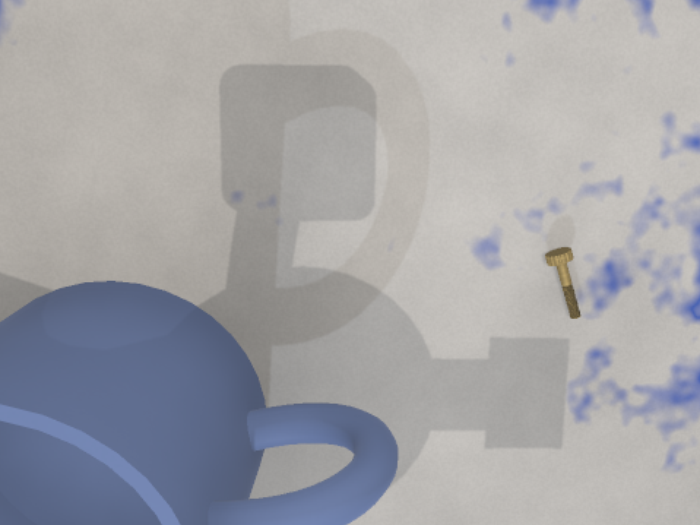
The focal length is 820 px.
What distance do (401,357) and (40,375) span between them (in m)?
0.095

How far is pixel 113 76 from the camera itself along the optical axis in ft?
0.691

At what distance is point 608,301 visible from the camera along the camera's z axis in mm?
218

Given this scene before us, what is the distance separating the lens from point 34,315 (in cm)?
19.8

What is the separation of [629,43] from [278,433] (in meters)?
0.132

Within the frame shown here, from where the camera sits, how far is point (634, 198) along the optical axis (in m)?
0.210

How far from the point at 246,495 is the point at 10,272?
8.5cm

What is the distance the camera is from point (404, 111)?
20.9 centimetres

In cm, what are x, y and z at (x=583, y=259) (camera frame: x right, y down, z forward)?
(6.3, -0.1, 21.5)

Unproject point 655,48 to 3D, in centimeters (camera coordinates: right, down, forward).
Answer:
(7.8, -5.4, 20.1)

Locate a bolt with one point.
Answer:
[560,262]

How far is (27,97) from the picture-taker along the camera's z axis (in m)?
0.213

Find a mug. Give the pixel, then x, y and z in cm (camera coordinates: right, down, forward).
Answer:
[62,503], at (-7.8, 6.6, 23.5)

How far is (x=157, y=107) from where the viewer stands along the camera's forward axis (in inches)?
8.34

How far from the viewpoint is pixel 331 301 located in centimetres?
22.2
